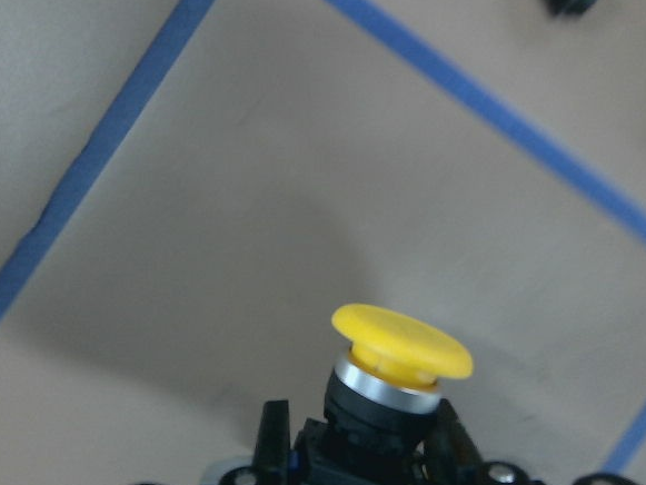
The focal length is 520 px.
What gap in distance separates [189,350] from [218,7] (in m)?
0.138

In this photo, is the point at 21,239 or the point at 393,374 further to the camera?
the point at 21,239

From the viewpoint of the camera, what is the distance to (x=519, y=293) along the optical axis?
0.770 ft

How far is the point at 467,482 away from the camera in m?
0.114

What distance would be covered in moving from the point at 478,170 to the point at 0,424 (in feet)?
0.735

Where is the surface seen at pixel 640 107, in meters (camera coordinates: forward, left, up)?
(0.236, -0.144, 0.061)

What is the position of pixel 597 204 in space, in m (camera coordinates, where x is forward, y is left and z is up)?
(0.237, -0.125, 0.017)

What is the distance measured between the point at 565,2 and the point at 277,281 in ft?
0.557

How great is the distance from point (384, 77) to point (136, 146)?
4.11 inches

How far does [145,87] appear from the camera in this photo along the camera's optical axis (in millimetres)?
201

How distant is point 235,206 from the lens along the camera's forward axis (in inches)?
8.27

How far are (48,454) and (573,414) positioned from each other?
23.4 cm

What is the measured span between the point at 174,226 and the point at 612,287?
0.657 ft

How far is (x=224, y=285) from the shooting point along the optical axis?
212 millimetres

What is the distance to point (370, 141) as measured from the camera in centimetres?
21.7

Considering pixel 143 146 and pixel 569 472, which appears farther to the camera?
pixel 569 472

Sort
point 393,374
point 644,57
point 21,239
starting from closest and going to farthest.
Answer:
point 393,374 < point 21,239 < point 644,57

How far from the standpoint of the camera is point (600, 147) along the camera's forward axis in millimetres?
235

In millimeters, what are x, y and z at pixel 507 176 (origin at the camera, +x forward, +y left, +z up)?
(228, -81, 29)

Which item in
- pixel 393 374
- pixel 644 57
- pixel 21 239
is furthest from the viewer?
pixel 644 57

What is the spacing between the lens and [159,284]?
0.208m

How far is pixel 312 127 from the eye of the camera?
0.697 feet

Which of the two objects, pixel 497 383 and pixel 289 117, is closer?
pixel 289 117
